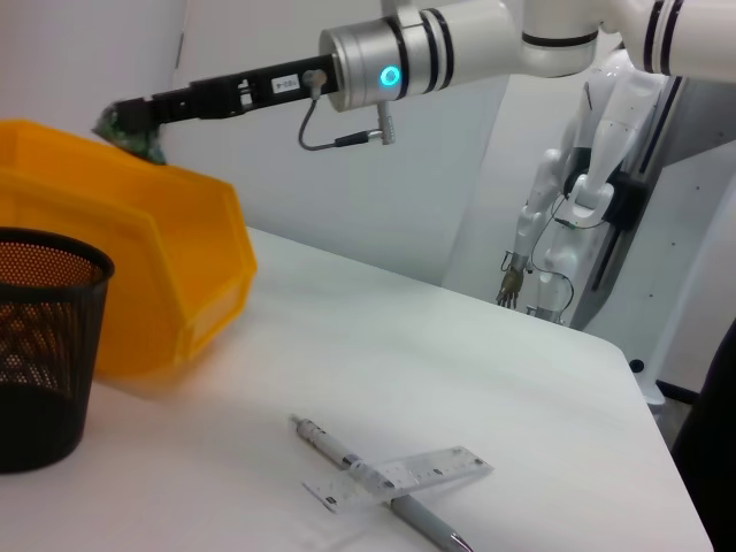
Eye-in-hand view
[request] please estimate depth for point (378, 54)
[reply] 47.6 cm.
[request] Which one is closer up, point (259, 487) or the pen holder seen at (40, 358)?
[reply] The pen holder seen at (40, 358).
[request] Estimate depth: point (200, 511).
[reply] 36.8 cm.
